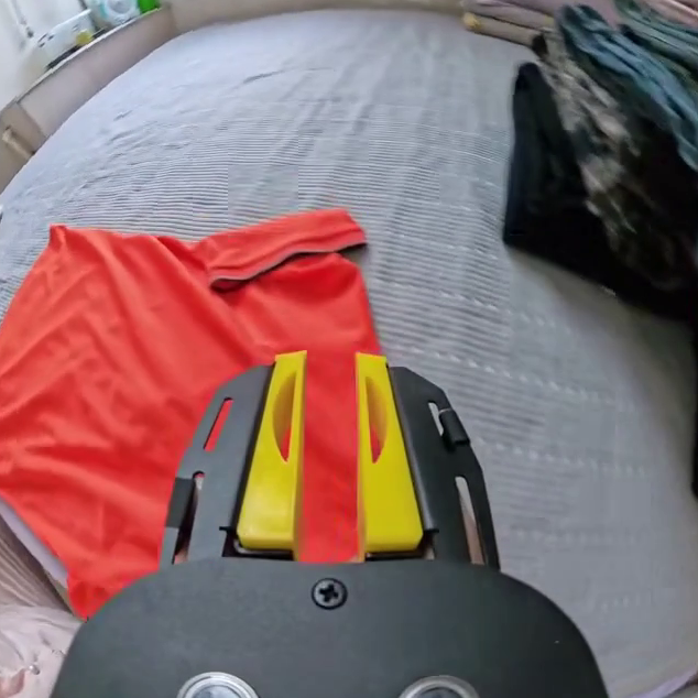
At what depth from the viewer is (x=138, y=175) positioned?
1.630ft

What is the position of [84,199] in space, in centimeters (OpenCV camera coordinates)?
(-59.4, -34.2, 49.5)

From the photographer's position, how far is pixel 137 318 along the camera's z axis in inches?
12.99

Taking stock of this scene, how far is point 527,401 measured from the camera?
28.3 cm

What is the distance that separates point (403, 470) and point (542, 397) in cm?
28.1

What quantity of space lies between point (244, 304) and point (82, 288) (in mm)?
298

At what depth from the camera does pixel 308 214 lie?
36.9cm

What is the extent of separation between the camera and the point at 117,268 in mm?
367

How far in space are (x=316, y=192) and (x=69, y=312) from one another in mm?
415

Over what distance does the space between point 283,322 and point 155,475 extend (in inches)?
8.15

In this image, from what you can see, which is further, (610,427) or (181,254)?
(181,254)

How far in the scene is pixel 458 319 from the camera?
322 millimetres

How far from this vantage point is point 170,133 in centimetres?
55.8

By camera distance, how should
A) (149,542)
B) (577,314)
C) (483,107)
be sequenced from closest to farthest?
(149,542), (577,314), (483,107)

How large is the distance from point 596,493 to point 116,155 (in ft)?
3.622

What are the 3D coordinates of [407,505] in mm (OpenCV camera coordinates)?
(14, 36, 66)

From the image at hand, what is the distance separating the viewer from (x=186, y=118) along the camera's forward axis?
0.583m

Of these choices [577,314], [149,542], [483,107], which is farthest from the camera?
[483,107]

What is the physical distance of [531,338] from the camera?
31.0 centimetres

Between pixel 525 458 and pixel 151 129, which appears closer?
pixel 525 458

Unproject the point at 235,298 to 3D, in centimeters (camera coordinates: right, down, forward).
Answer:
(-12.7, -5.6, 32.9)

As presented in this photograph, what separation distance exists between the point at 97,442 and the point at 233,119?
0.671m

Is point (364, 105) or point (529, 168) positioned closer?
point (529, 168)
